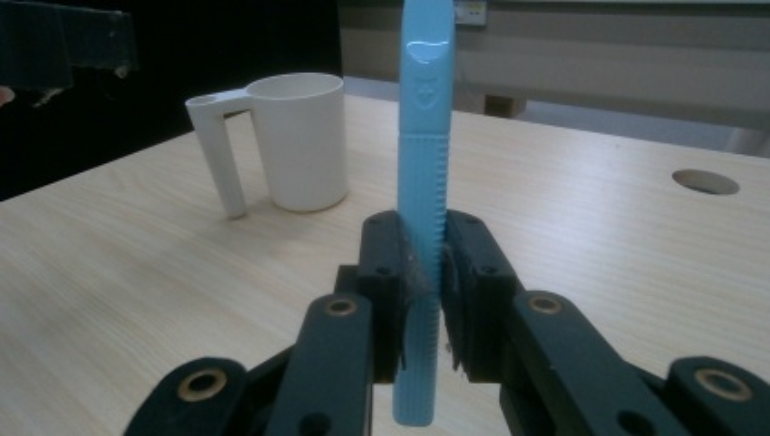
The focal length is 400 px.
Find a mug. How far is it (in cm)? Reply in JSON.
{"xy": [291, 146], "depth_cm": 29.6}
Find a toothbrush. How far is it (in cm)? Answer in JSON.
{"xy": [424, 137], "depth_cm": 7.8}
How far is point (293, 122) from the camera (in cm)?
28.5
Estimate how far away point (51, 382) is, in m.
0.202
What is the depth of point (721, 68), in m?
1.250
